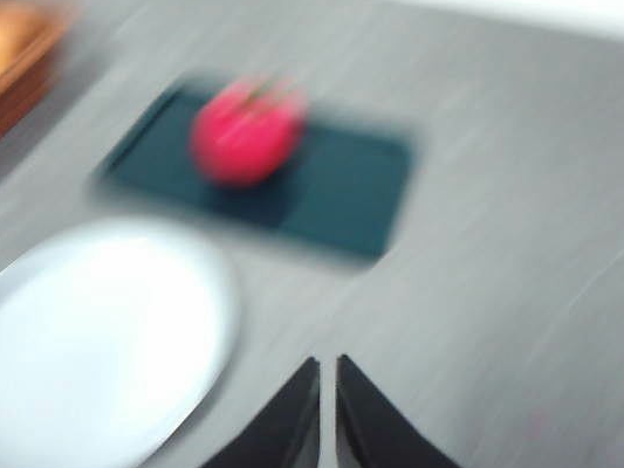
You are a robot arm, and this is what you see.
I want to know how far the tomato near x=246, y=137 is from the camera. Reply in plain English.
42 centimeters.
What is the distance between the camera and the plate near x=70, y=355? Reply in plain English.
The depth is 37 centimeters.
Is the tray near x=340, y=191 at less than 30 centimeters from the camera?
No.
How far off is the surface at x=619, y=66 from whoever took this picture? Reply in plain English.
It's 61 centimeters away.
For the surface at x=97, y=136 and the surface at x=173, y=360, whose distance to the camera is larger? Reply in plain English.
The surface at x=97, y=136, I'd say.
